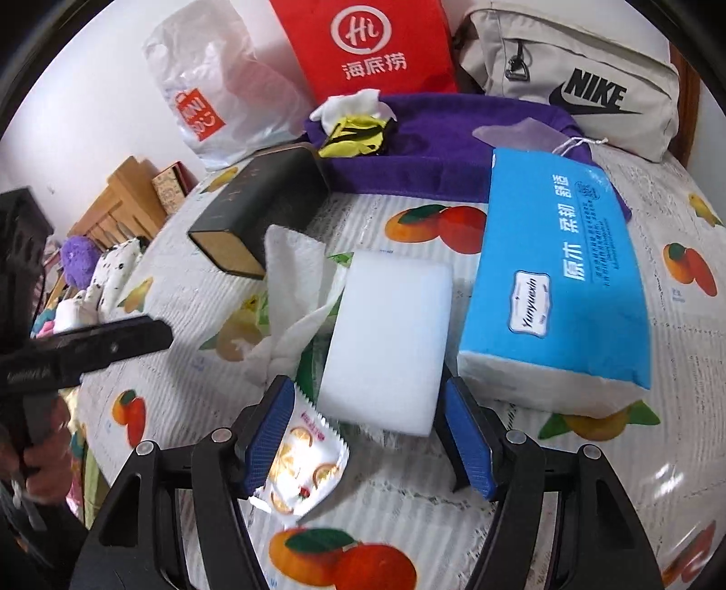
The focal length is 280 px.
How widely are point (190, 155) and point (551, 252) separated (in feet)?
2.956

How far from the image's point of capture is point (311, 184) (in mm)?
234

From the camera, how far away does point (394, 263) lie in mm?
131

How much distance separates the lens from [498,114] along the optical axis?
0.899 feet

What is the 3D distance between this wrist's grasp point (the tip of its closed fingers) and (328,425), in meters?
0.031

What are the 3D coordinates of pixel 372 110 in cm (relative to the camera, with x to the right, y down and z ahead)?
(0.5, -25.7, 29.9)

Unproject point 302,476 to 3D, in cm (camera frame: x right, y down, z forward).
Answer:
(-3.3, 8.5, 12.0)

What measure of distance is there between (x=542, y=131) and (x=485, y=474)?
32.6 centimetres

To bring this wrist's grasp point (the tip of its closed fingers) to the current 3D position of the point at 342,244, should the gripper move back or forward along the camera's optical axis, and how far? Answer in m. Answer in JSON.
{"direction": "forward", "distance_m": 0.095}

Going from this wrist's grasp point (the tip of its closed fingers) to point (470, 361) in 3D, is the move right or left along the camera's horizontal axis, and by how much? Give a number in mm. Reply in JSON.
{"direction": "right", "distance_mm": 37}

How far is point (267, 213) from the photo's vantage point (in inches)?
7.76

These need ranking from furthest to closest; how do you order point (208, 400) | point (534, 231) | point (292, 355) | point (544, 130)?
point (544, 130)
point (208, 400)
point (292, 355)
point (534, 231)

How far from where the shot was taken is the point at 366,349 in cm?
11.9

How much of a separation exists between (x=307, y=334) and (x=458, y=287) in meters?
0.099

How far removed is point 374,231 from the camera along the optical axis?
0.221m

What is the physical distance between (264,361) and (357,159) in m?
0.189

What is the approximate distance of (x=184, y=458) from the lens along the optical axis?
0.207 feet

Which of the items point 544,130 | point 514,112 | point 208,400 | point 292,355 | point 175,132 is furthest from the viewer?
point 175,132

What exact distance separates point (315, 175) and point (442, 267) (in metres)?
0.173

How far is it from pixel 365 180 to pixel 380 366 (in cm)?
18.9

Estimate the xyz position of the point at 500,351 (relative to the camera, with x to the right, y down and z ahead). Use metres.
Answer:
(0.047, 0.015, 0.090)

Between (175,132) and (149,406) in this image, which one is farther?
(175,132)

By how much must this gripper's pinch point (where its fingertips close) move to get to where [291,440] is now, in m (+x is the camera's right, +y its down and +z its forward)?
(-0.041, 0.032, 0.001)

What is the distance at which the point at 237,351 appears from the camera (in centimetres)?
19.2

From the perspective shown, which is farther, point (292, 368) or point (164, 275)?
point (164, 275)

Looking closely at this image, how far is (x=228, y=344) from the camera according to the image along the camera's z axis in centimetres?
19.9

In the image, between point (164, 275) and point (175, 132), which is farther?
point (175, 132)
